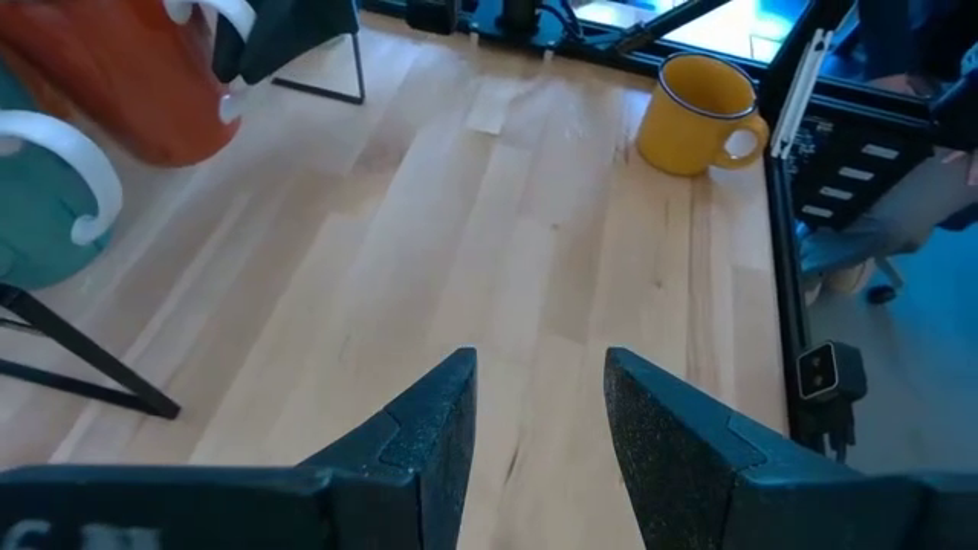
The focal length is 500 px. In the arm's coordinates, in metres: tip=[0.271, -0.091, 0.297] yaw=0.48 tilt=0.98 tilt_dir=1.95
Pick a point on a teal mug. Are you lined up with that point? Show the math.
Teal mug: at (58, 181)
Spot straight below the gripper: below the image
Gap right in the image ~ -0.215 m
Gap up in the image ~ 0.133 m
Image right, in the arm's axes = (cos(yaw), sin(yaw)) = (cos(0.48), sin(0.48)) = (0.887, 0.462)
Image up, in the arm's axes = (-sin(yaw), cos(yaw)) = (-0.462, 0.887)
Move = gap right * image right + gap up * image up = -0.215 * (0.887, 0.462) + 0.133 * (-0.462, 0.887) = (-0.252, 0.019) m
Goal = tip + move = (0.271, -0.091) + (-0.252, 0.019) = (0.019, -0.072) m
Distance to move = sqrt((-0.252)**2 + 0.019**2) = 0.253 m
Lined up (within 0.02 m)? 0.253 >= 0.02, so no
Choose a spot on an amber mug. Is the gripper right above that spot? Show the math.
Amber mug: at (124, 60)
Spot straight below the gripper: below the image
Gap right in the image ~ -0.185 m
Gap up in the image ~ 0.179 m
Image right, in the arm's axes = (cos(yaw), sin(yaw)) = (cos(0.48), sin(0.48)) = (0.887, 0.462)
Image up, in the arm's axes = (-sin(yaw), cos(yaw)) = (-0.462, 0.887)
Move = gap right * image right + gap up * image up = -0.185 * (0.887, 0.462) + 0.179 * (-0.462, 0.887) = (-0.247, 0.073) m
Goal = tip + move = (0.271, -0.091) + (-0.247, 0.073) = (0.024, -0.018) m
Distance to move = sqrt((-0.247)**2 + 0.073**2) = 0.258 m
Lined up (within 0.02 m)? 0.258 >= 0.02, so no
